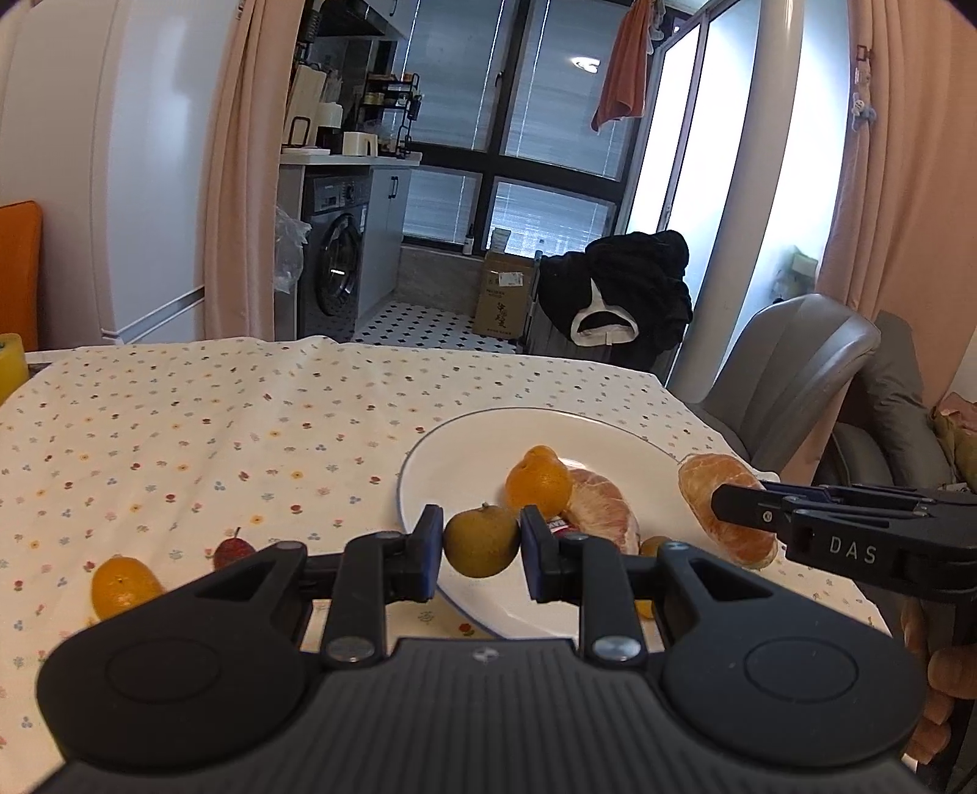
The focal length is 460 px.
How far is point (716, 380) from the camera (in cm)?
119.8
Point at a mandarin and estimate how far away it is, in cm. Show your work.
Position in the image: (539, 481)
Endpoints: (508, 473), (572, 489)
Apparent span = √((572 - 508)² + (489 - 473)²) = 66 px
Actual span ≈ 4.0 cm
Distance = focal length · actual span / apparent span = 460 · 4.0 / 66 = 27.9 cm
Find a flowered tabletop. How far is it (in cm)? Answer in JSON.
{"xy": [214, 428], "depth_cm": 30.0}
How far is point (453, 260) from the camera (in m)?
2.630
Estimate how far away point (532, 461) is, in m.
0.275
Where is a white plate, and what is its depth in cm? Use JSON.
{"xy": [464, 446], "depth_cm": 29.5}
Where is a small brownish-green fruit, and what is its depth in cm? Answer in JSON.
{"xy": [481, 539], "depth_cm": 12.9}
